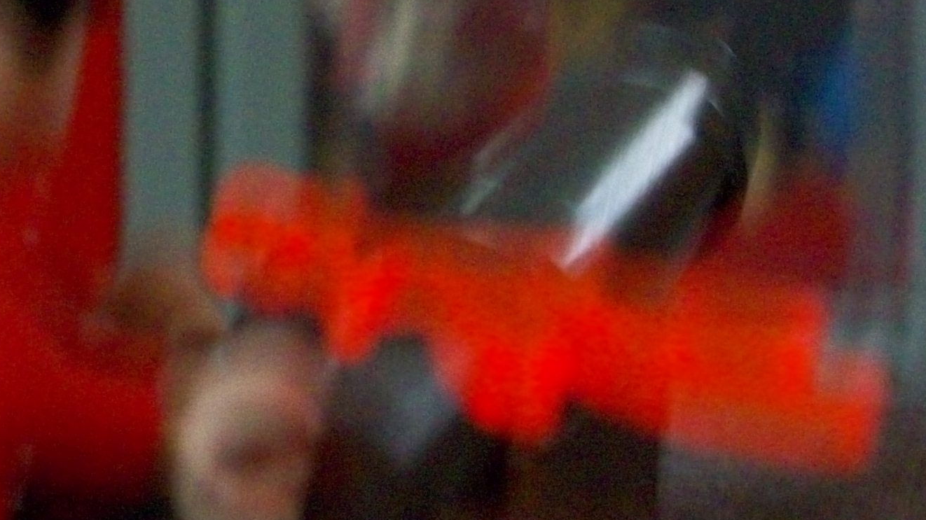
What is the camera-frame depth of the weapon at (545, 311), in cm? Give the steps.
Edge pixels: (201, 259), (884, 414)
Actual span across the line of sight ≈ 2.6 cm
Span in the image = √((884 - 201)² + (414 - 259)²) = 700 px
Focal length ≈ 2110 px
Depth = focal length × actual span / span in the image = 2110 × 2.6 / 700 = 7.8 cm
